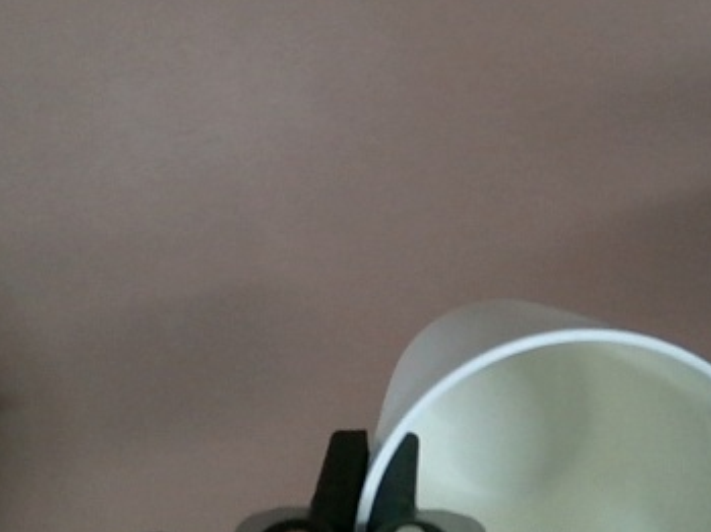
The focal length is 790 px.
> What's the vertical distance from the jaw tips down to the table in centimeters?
25.1
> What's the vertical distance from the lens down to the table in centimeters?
40.4
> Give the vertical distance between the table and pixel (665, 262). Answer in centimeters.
0.0
